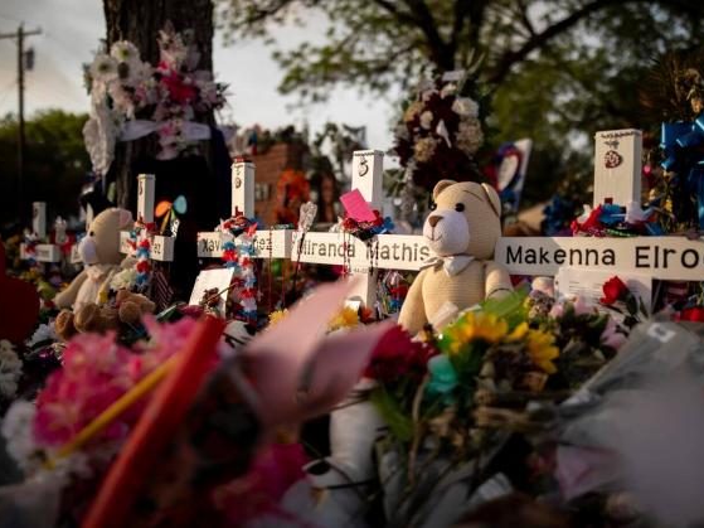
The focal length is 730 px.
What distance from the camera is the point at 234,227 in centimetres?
424

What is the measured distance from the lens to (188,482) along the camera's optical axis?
1.25 m

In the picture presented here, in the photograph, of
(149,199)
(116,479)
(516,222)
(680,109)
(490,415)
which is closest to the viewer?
(116,479)

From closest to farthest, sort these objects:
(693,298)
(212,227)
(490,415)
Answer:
(490,415) → (693,298) → (212,227)

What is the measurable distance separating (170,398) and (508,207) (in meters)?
8.95

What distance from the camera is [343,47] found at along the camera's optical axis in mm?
15093

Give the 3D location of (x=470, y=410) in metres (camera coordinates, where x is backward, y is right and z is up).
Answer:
(-1.70, 0.27, -0.34)

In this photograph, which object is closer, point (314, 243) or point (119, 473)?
point (119, 473)

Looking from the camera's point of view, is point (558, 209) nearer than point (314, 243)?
No

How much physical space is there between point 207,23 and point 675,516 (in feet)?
18.7

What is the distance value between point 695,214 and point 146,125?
13.5 ft

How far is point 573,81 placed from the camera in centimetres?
1636

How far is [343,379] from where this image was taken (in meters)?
1.44

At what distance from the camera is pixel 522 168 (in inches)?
404

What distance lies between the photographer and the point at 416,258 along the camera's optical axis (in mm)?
3179

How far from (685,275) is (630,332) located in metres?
0.47

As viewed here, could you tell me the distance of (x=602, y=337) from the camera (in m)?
1.92

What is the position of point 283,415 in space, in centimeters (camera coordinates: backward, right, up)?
(-132, -12, -27)

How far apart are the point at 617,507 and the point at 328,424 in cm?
76

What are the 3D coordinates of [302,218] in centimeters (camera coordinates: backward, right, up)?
(-378, -25, 23)

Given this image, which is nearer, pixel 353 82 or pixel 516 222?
pixel 516 222

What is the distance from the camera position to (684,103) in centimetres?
370

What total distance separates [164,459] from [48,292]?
16.4ft
